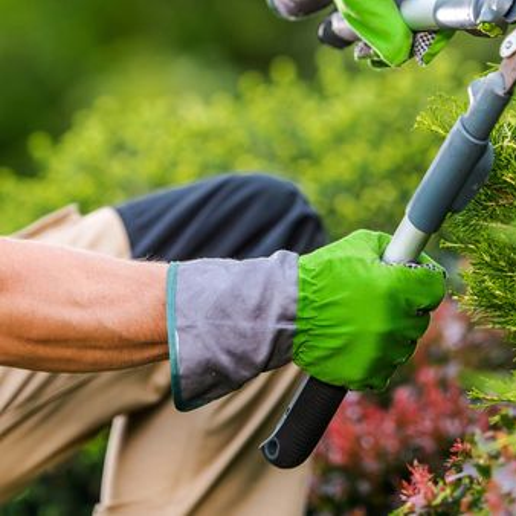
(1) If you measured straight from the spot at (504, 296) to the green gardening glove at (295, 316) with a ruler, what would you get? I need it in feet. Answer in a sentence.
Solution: It comes to 0.5 ft.
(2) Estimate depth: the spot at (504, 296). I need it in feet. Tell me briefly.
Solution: Somewhere near 4.8 ft.
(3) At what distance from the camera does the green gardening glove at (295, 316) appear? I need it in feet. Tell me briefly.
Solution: About 4.7 ft.
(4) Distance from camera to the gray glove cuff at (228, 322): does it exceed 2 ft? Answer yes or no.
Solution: yes
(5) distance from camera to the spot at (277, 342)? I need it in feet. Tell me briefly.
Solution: Around 4.7 ft.
